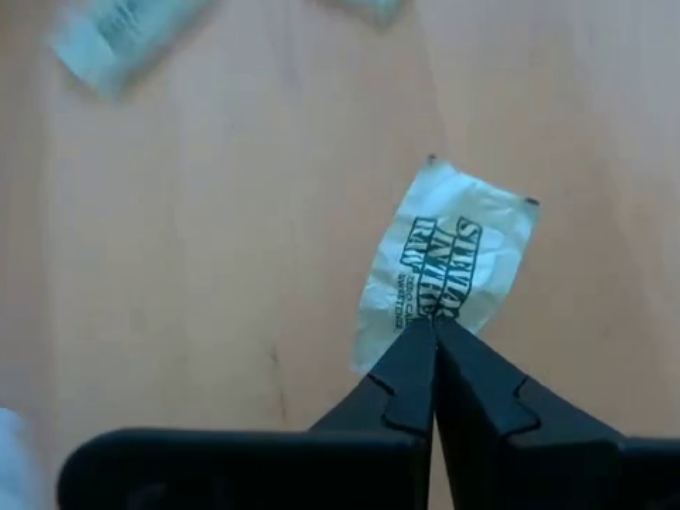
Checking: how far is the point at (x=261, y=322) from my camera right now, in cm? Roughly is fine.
15 cm.
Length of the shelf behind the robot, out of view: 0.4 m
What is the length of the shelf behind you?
The shelf behind me is 0.4 m long.
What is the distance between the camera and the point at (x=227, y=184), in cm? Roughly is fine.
16 cm.
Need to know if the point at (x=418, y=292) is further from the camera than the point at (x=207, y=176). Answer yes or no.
No.
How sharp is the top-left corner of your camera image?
Noticeably blurry
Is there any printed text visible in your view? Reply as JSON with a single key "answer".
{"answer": "yes"}
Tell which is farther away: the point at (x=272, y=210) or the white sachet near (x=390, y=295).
The point at (x=272, y=210).
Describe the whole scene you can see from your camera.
You are looking down at a light wooden surface with a pale paper packet lying near your dark gripper jaws. Similar pale packets are partly visible along the top edge, and there is a blurry whitish shape at the lower left.
